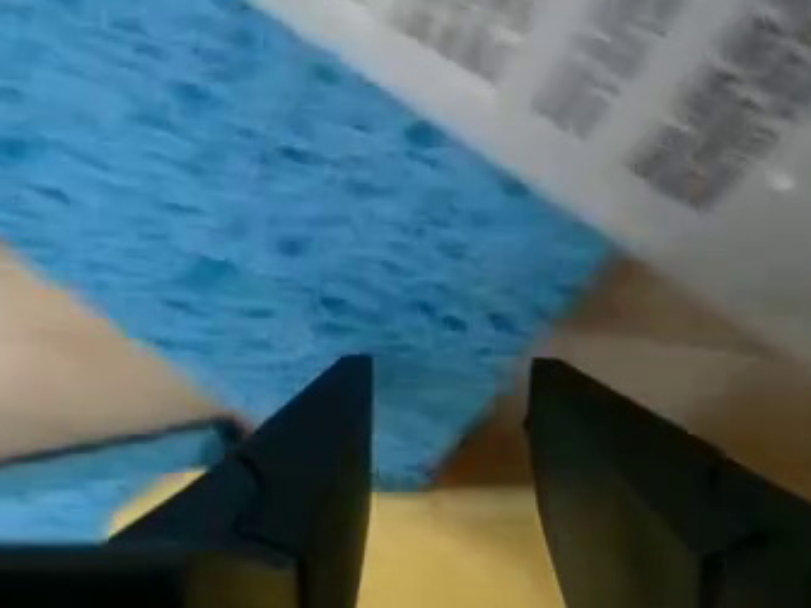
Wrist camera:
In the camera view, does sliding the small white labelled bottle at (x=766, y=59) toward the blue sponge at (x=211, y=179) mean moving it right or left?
Left.
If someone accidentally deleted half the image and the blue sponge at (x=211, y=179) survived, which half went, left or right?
Right.
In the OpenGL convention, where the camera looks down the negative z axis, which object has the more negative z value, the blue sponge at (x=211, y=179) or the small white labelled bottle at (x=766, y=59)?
The blue sponge.
